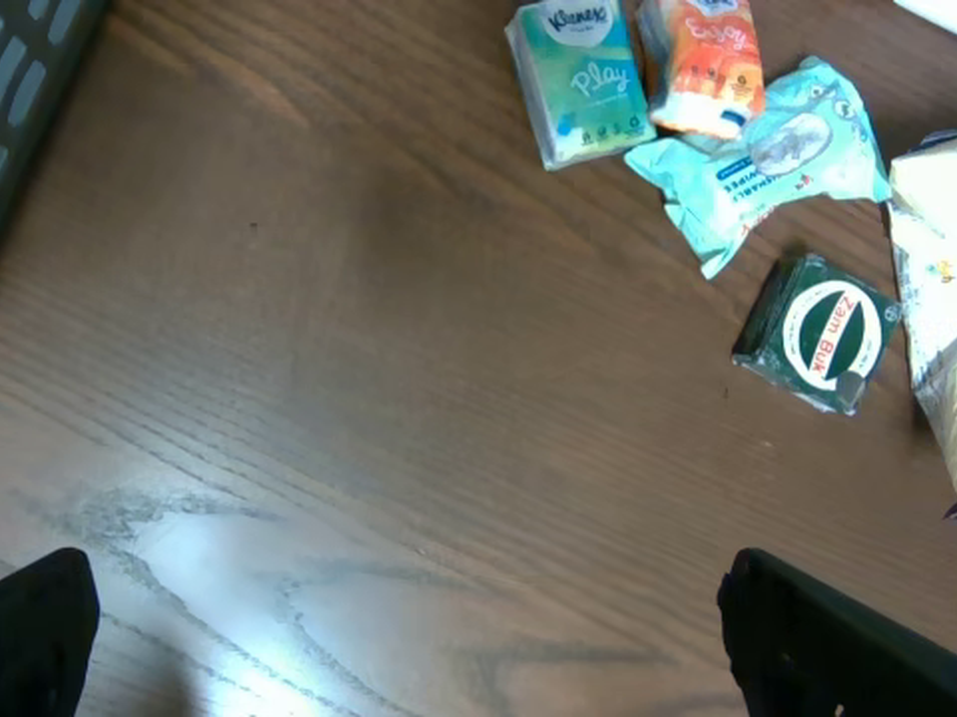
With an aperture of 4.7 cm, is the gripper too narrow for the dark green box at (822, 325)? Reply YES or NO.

YES

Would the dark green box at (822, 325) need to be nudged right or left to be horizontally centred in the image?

Left

